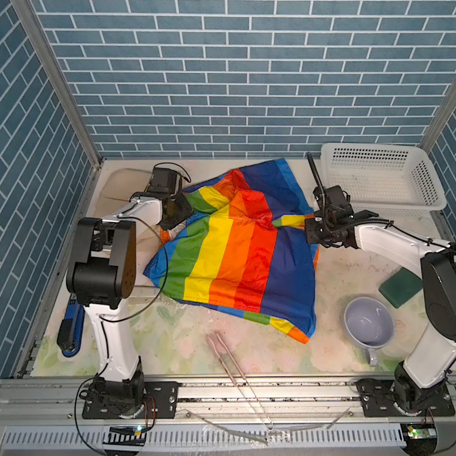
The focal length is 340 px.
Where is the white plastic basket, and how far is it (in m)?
(390, 179), 1.194 m
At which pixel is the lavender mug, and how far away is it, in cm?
(369, 321), 86.1 cm
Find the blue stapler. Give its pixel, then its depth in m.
(70, 331), 0.800 m
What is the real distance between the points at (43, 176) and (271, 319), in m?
0.740
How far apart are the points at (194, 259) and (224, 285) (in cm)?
11.0
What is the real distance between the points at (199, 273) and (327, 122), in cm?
65.4
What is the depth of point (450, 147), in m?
1.113
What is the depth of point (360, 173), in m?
1.195
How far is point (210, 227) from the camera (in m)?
0.972
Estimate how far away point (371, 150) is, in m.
1.154
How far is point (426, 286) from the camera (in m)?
0.512
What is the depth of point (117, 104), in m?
1.101
